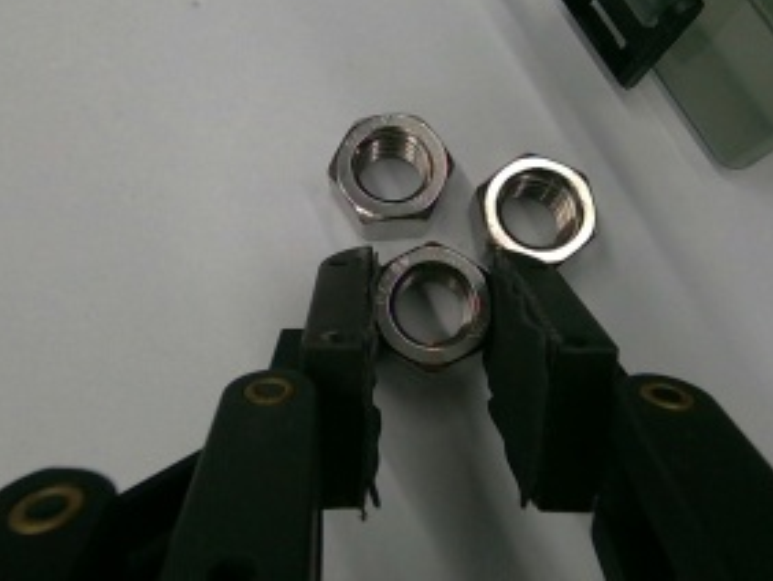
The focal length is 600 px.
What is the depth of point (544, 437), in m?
0.068
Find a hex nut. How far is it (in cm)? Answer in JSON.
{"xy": [431, 261], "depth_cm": 9.1}
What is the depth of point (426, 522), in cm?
10.3
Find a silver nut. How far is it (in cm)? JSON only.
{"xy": [387, 135], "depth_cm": 11.1}
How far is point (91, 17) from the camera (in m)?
0.131
